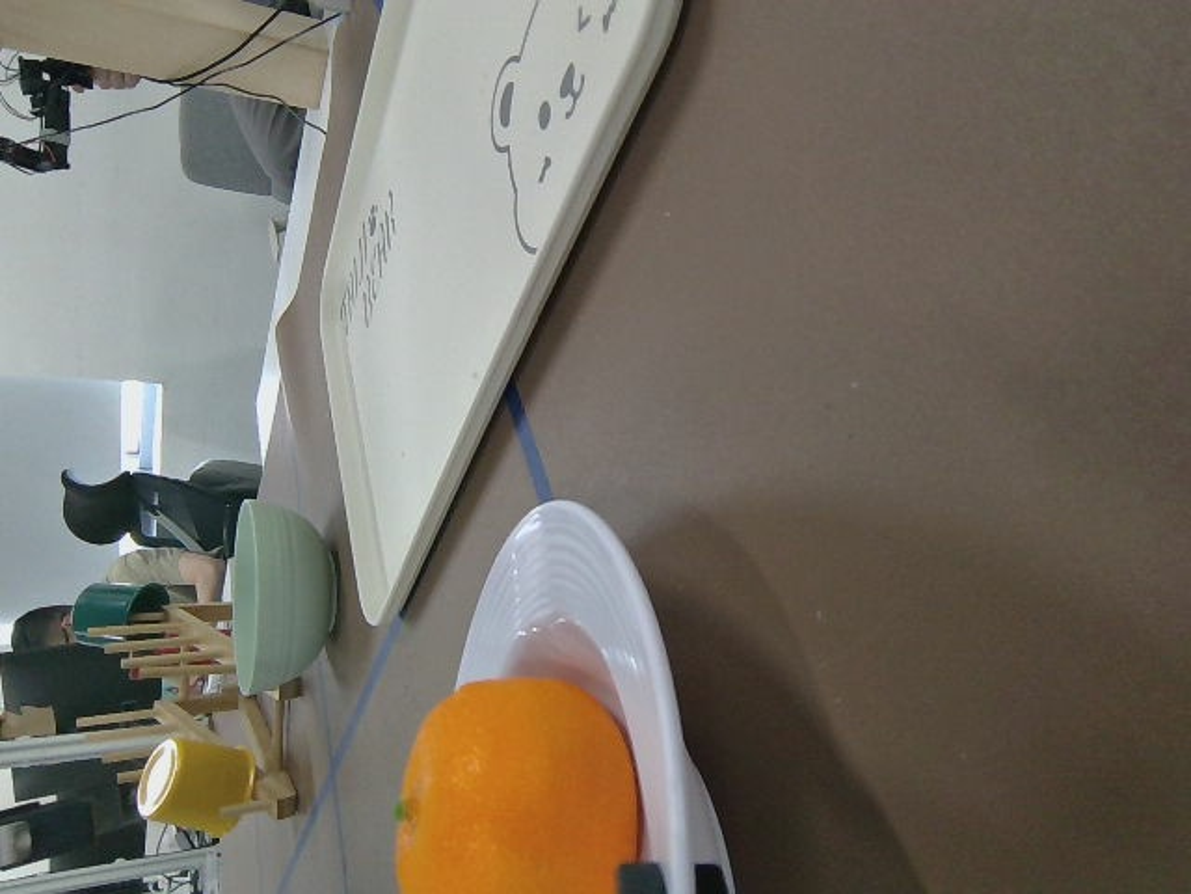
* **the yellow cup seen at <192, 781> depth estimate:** 0.70 m
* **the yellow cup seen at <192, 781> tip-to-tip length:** 0.09 m
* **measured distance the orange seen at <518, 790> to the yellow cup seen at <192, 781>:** 0.64 m
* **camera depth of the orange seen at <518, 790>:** 0.18 m
